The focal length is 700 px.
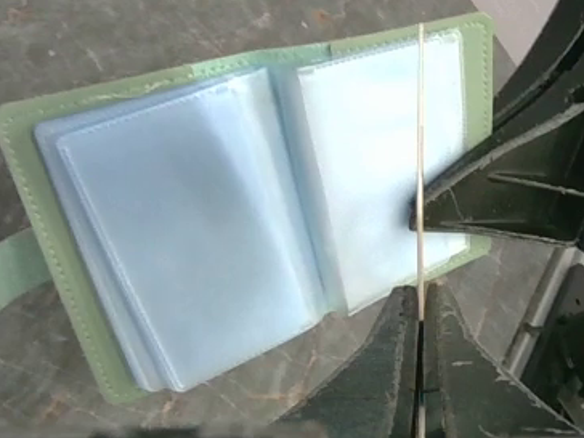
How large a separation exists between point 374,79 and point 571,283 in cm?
39.2

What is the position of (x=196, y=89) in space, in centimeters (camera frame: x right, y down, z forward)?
(-2.7, -3.8, 21.4)

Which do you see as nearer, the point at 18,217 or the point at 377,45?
the point at 377,45

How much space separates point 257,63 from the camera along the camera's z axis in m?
0.22

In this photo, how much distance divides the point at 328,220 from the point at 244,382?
0.12 m

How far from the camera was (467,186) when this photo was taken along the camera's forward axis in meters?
0.25

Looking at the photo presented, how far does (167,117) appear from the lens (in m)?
0.21

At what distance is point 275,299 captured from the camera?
246 mm

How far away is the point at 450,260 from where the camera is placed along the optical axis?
27.4 centimetres

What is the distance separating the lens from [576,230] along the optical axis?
0.27 meters

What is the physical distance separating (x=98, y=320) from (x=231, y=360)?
0.04m

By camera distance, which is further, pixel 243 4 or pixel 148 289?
pixel 243 4

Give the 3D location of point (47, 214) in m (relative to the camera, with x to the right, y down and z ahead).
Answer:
(-0.069, -0.001, 0.219)

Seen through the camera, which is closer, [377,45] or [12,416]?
[377,45]

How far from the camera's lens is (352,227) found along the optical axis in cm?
24.4

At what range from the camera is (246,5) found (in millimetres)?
455

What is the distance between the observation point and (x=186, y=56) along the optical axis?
0.40m

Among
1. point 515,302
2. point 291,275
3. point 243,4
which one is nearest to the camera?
point 291,275

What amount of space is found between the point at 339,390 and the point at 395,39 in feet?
0.52

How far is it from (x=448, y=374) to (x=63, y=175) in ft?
0.49

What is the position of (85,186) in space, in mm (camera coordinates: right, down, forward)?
(-57, -9, 211)

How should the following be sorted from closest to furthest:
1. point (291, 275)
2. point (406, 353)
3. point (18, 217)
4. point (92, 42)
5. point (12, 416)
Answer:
point (406, 353) → point (291, 275) → point (12, 416) → point (18, 217) → point (92, 42)

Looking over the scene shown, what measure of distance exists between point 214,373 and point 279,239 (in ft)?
0.17
